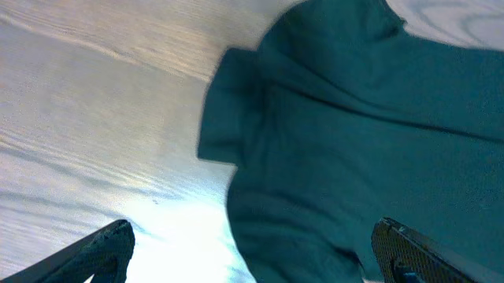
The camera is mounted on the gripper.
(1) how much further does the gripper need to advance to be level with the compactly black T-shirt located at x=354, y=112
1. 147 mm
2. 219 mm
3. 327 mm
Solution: 3
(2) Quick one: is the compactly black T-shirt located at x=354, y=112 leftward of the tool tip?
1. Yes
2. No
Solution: 2
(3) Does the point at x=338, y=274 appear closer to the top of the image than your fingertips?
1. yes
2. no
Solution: 2
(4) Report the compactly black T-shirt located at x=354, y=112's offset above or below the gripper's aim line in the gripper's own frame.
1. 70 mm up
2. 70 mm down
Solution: 2
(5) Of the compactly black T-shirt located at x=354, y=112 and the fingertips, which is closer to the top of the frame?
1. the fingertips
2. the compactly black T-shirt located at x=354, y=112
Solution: 2
